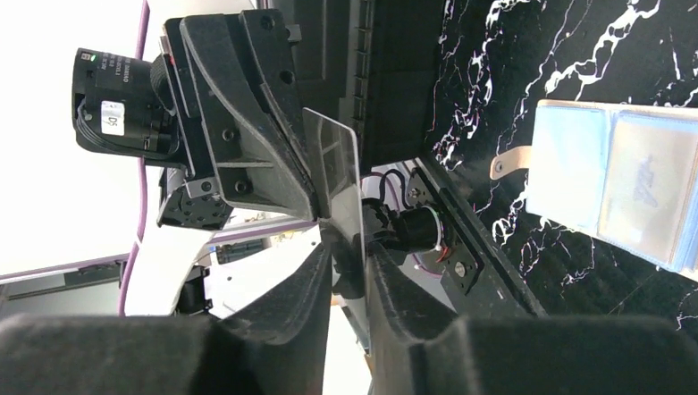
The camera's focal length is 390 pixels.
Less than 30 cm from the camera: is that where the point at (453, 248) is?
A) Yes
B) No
B) No
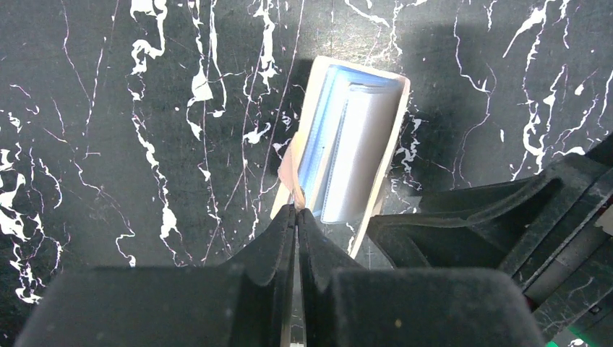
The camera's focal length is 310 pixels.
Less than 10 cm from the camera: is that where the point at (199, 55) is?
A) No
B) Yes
A) No
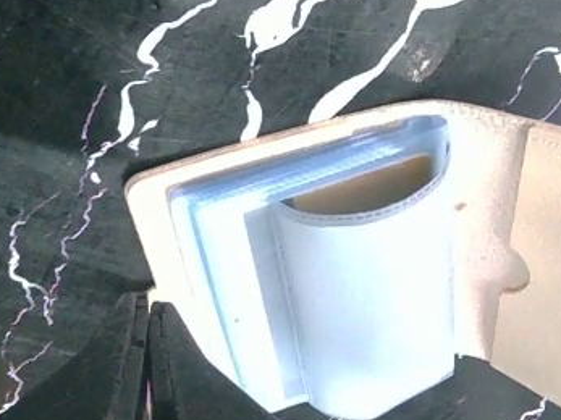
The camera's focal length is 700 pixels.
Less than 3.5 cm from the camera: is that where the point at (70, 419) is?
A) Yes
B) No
B) No
